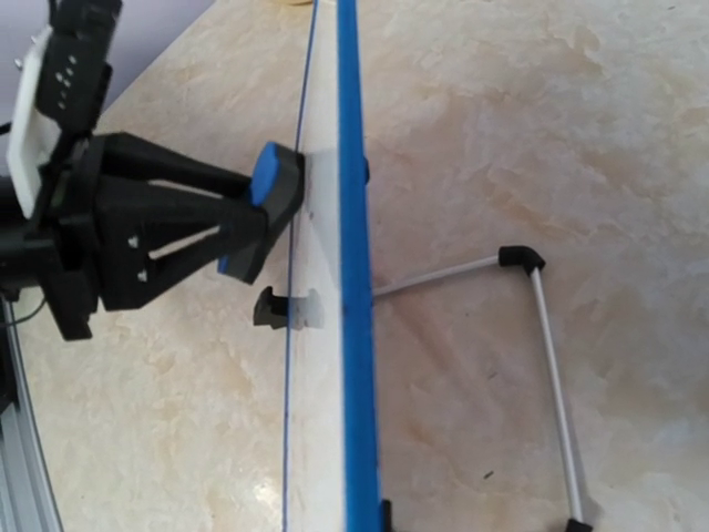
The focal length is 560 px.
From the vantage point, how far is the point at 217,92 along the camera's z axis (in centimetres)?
52.3

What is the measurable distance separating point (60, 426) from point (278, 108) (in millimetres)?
317

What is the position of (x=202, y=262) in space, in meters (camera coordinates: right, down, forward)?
(-0.072, -0.002, 0.272)

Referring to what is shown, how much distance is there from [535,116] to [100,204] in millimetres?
254

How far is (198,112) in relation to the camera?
52.3 cm

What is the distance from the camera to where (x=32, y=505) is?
389mm

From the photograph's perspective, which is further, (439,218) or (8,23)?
(8,23)

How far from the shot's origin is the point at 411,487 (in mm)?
268

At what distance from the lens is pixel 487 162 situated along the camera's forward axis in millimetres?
336

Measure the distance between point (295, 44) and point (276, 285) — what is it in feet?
0.820

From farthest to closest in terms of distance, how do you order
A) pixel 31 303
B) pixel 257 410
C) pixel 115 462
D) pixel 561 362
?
1. pixel 31 303
2. pixel 115 462
3. pixel 257 410
4. pixel 561 362

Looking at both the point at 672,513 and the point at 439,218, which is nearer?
the point at 672,513

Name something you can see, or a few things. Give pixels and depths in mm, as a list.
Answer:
- eraser (268, 178): 263 mm

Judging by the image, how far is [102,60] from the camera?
0.199 metres

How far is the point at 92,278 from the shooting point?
0.240 metres

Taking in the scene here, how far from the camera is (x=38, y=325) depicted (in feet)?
1.630

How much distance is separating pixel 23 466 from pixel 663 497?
17.99 inches

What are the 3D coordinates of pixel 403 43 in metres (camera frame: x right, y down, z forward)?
(0.043, -0.175, 0.426)
